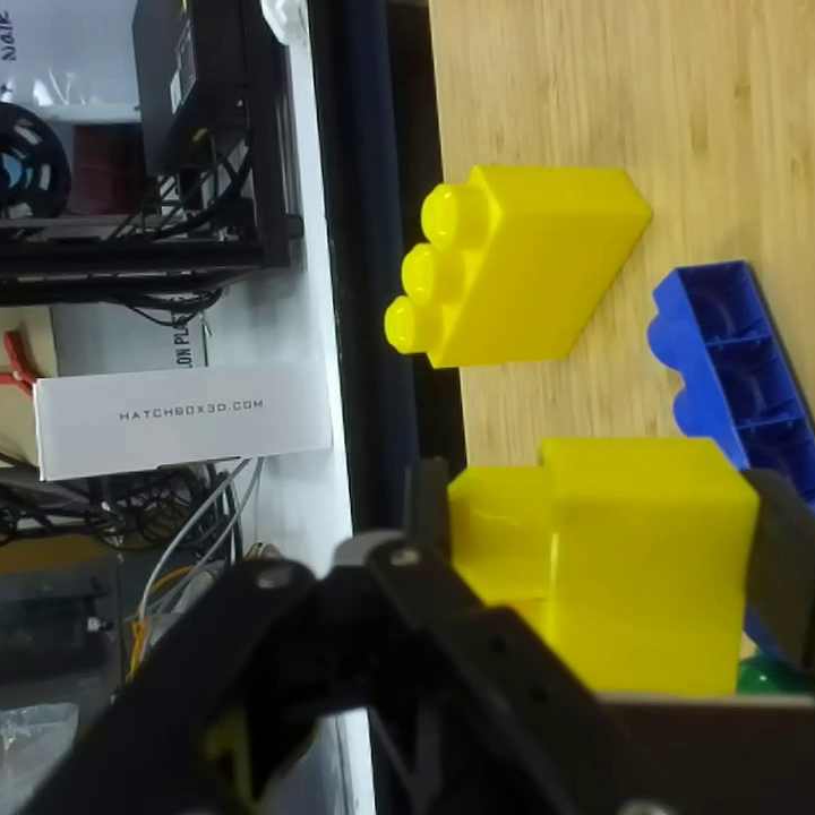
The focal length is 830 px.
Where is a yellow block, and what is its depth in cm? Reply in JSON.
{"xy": [534, 228], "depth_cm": 35.2}
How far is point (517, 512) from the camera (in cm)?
15.9
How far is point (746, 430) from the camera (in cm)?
29.7
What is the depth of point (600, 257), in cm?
38.4
